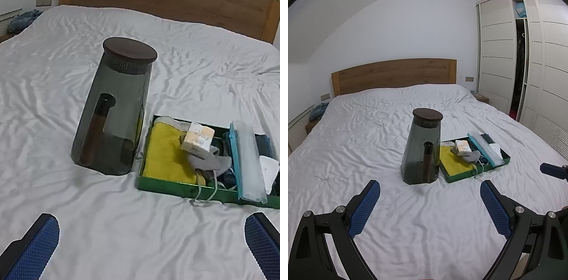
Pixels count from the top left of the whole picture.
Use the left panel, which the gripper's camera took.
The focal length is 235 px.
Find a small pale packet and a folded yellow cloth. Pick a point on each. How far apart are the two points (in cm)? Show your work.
Small pale packet: pixel (199, 138), depth ≈ 42.1 cm
Folded yellow cloth: pixel (165, 155), depth ≈ 44.6 cm
Offset across the image ≈ 6.8 cm
Depth offset = 44.6 − 42.1 = 2.5 cm
Total distance = √(offset across the image² + depth offset²) = √(6.8² + 2.5²) = 7.2 cm
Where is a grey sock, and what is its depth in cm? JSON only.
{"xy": [209, 163], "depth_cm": 41.3}
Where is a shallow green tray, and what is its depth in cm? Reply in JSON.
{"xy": [179, 185], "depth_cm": 38.0}
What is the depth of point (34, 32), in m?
1.08
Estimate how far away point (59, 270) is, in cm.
25.5
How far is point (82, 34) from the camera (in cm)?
109.1
